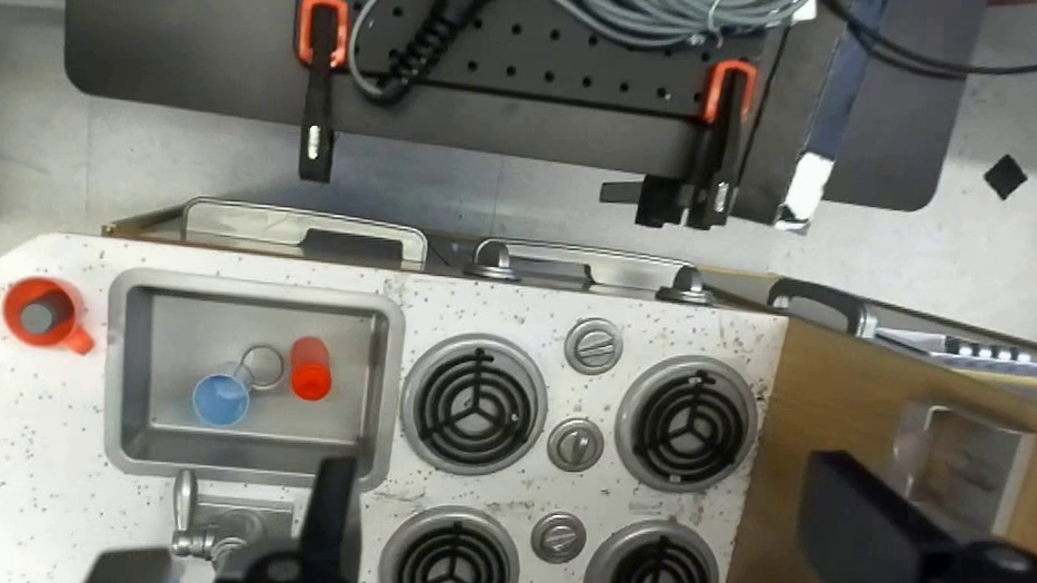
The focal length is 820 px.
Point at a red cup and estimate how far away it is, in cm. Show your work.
Location: (25, 289)
Edge pixels: (44, 347), (55, 279)
Span in pixels = sqrt((55 - 44)^2 + (347 - 279)^2) = 69 px
True span ≈ 5.4 cm
Depth = focal length * true span / span in pixels = 820 * 5.4 / 69 = 64.2 cm
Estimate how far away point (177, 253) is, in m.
0.678
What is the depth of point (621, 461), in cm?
76.7
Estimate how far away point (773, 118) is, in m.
0.549
